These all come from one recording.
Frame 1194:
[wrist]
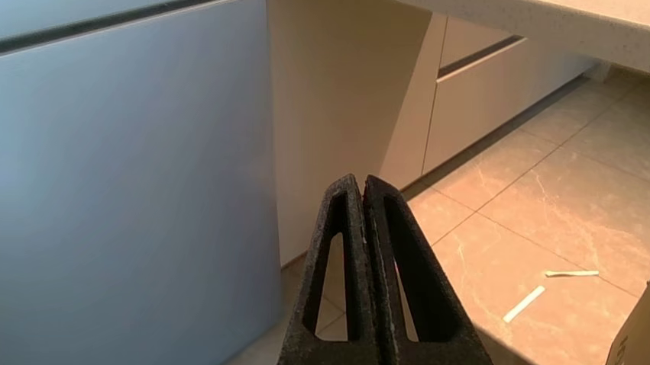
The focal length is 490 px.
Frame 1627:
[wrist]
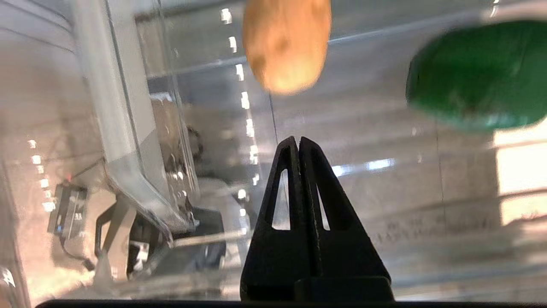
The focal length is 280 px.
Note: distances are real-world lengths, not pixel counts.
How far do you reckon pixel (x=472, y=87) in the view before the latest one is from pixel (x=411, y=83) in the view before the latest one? approximately 0.308 m
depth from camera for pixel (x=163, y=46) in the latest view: approximately 0.286 m
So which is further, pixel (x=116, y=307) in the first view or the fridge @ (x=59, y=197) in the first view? pixel (x=116, y=307) in the first view
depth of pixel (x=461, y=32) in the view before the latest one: approximately 1.262 m
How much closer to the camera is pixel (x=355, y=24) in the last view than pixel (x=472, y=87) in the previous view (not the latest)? 1.150 m
